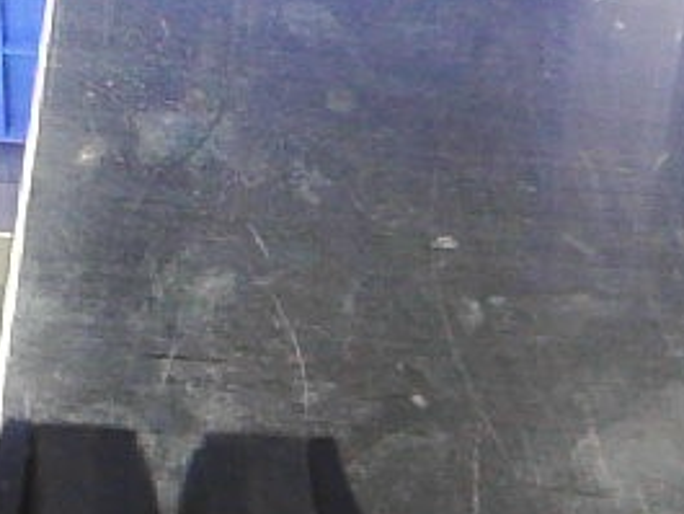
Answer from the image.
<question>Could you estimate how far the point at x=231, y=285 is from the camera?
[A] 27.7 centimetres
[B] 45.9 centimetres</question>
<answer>[A] 27.7 centimetres</answer>
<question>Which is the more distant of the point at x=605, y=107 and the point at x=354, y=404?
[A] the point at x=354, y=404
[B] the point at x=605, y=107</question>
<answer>[B] the point at x=605, y=107</answer>
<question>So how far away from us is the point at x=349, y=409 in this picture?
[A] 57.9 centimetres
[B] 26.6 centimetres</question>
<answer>[B] 26.6 centimetres</answer>
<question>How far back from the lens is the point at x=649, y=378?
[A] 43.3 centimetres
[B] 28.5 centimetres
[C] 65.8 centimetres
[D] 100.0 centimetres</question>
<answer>[B] 28.5 centimetres</answer>
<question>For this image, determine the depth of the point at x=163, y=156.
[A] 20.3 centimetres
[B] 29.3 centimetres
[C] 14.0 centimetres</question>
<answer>[B] 29.3 centimetres</answer>
